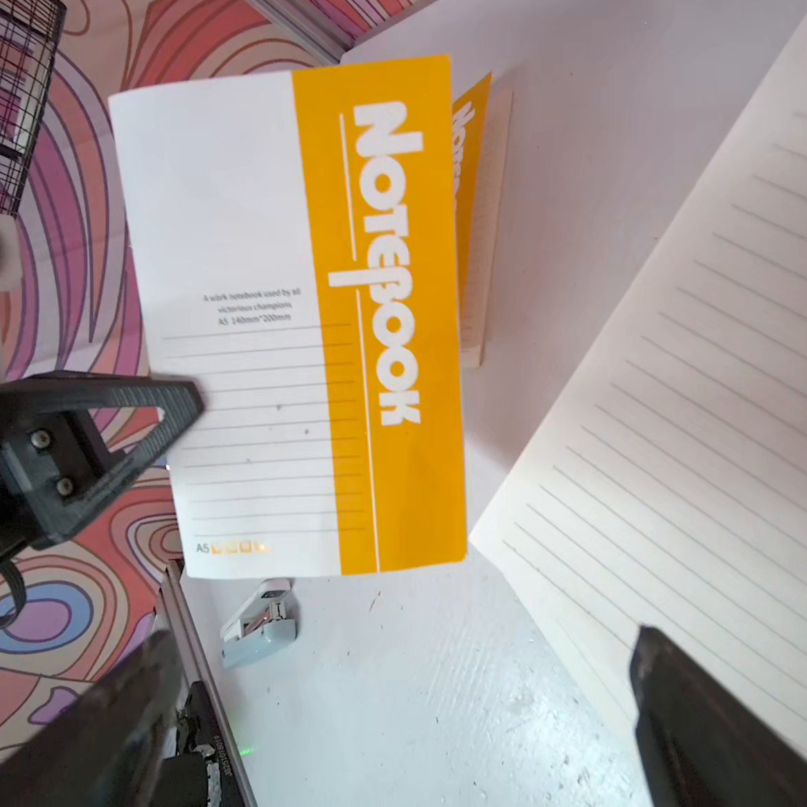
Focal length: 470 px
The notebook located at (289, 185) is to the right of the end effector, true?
No

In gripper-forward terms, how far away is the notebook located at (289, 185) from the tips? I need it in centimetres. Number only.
15.1

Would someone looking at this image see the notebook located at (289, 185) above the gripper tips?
Yes

